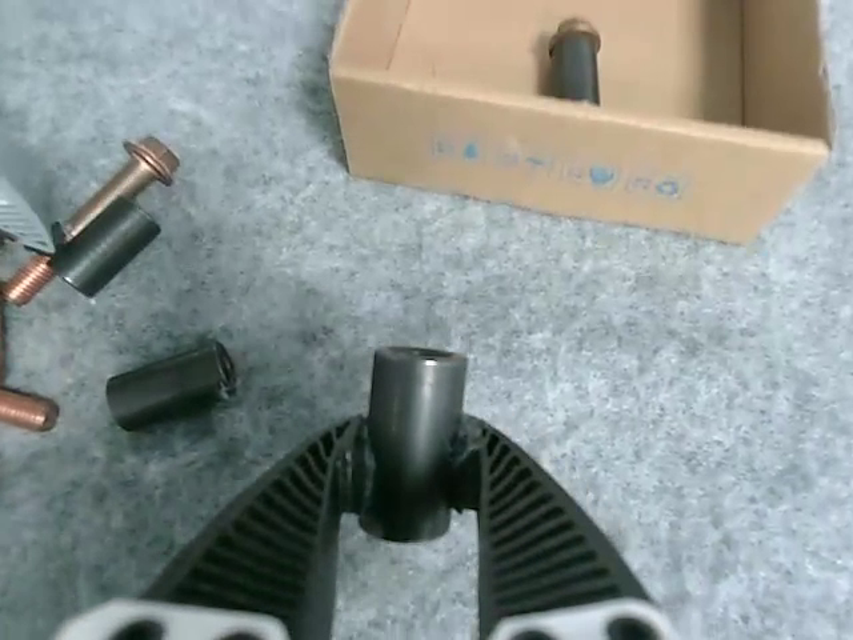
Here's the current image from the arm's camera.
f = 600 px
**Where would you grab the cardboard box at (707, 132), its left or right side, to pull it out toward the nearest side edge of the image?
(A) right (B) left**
(A)

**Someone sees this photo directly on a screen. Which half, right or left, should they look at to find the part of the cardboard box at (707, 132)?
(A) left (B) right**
(B)

